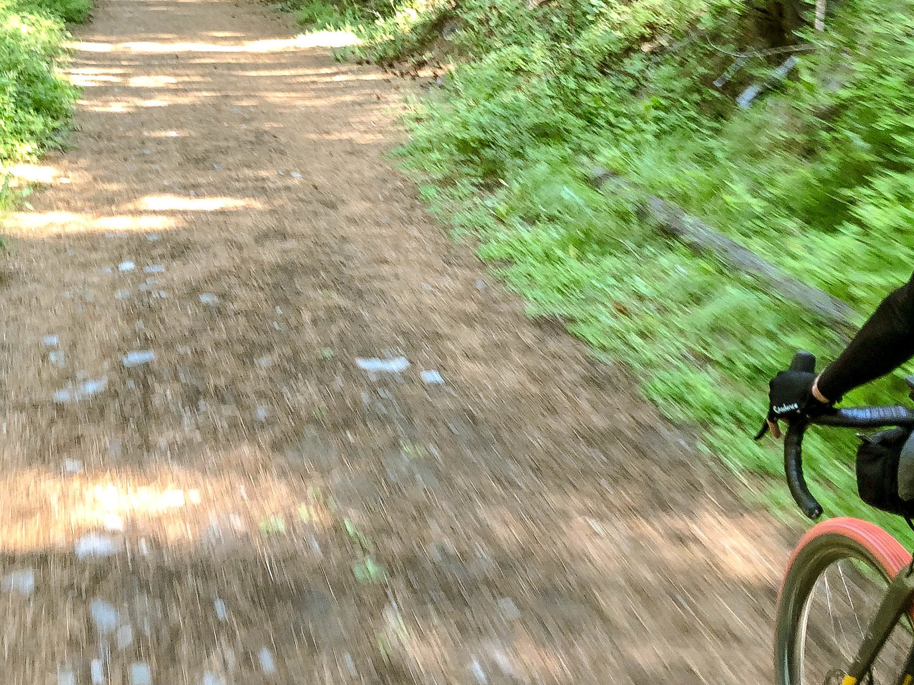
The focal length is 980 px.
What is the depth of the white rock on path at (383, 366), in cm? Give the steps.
Opposite edges: (356, 365), (410, 364)
True size: about 31.2 cm
Size in pixels = sqrt((410 - 356)^2 + (365 - 364)^2) = 54 px
Depth = focal length * true size / size in pixels = 980 * 31.2 / 54 = 566.2 cm
